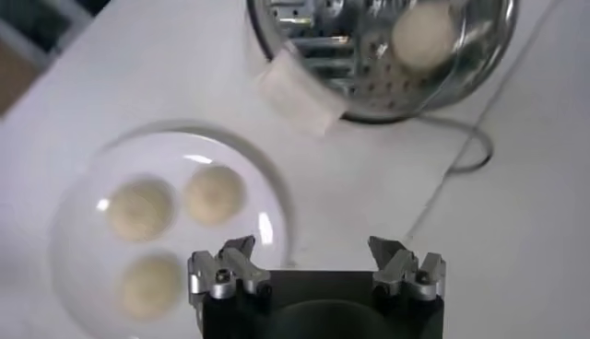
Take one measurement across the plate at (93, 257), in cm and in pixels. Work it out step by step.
Physical size ~ 31.4 cm
Opposite edges: (68, 313), (249, 160)
Size in the image = sqrt((249 - 68)**2 + (313 - 160)**2) = 237 px
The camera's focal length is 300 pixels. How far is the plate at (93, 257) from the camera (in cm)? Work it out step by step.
Distance from the camera = focal length * physical size / size in the image = 300 * 31.4 / 237 = 39.7 cm
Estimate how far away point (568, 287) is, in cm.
57.0
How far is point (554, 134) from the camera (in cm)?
57.7
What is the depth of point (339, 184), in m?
0.489
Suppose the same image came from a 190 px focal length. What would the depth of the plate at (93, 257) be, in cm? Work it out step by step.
Distance from the camera = focal length * physical size / size in the image = 190 * 31.4 / 237 = 25.2 cm
